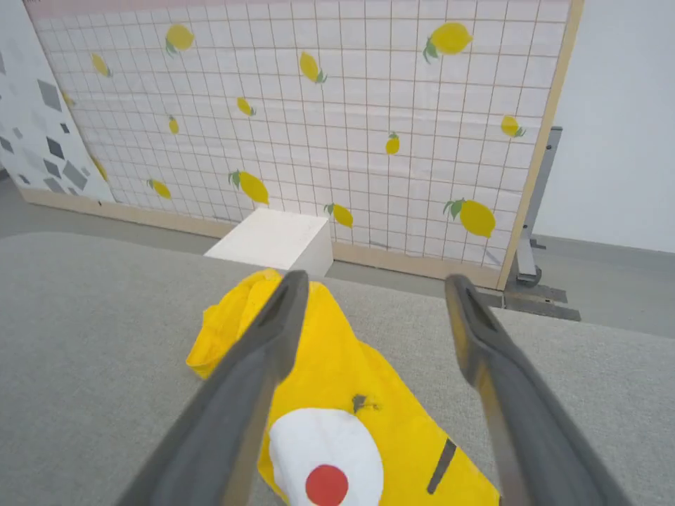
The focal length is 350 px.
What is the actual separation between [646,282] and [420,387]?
912 millimetres

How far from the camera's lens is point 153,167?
103.5 centimetres

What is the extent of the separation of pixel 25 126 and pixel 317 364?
140.3cm

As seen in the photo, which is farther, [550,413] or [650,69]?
[650,69]

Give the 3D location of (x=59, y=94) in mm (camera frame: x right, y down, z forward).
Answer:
(-776, -444, 995)

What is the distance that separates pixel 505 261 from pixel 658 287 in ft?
1.391

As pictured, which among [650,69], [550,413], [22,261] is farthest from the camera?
[650,69]

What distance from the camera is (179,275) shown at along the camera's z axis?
16.15 inches

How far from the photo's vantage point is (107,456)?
239 millimetres

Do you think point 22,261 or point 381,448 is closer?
point 381,448

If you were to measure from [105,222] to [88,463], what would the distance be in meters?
1.219

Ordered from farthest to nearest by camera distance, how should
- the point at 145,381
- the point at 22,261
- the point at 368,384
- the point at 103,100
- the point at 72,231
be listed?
the point at 72,231 > the point at 103,100 > the point at 22,261 > the point at 145,381 > the point at 368,384

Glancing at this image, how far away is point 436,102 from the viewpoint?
2.125 feet

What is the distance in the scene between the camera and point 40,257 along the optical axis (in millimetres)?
468

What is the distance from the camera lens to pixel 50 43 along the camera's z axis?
2.975 ft

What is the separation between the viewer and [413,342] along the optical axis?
30.5 cm

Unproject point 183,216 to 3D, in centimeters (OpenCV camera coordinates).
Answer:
(-47.5, -11.5, 111.3)

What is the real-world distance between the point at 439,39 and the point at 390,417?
630 mm

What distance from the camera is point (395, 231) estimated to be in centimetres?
85.3

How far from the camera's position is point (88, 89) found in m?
0.951

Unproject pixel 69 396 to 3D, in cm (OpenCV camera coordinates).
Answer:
(-20.9, 11.3, 28.0)

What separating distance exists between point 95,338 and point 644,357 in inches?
19.62

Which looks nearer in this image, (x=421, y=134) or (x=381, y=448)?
(x=381, y=448)
